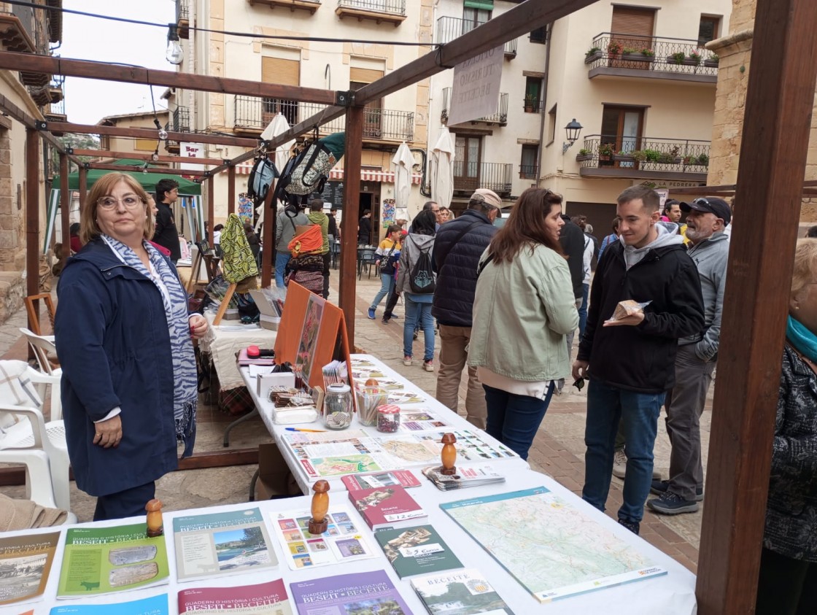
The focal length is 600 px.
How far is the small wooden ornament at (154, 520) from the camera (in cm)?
164.4
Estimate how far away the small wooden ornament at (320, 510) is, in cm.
170.2
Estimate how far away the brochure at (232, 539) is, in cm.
163.2
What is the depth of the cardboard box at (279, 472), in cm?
336.3
